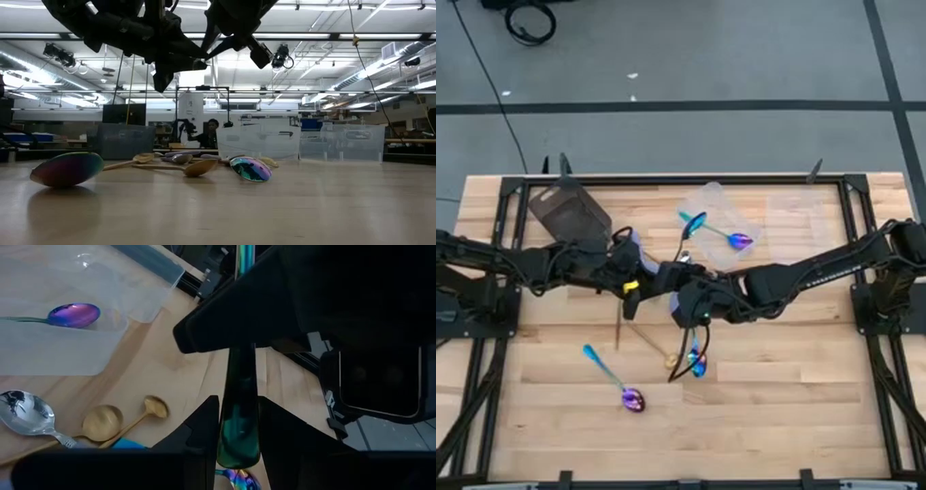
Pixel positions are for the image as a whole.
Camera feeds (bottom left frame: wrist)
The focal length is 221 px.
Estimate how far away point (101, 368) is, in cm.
28.9
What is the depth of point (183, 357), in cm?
39.1
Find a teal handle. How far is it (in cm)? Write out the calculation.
Pixel: (237, 401)
Edges: (222, 406), (257, 406)
Size in the image = 257 - 222 = 35 px
Real size ~ 1.5 cm
Distance from the camera = focal length * real size / size in the image = 221 * 1.5 / 35 = 9.5 cm
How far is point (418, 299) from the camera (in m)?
0.072
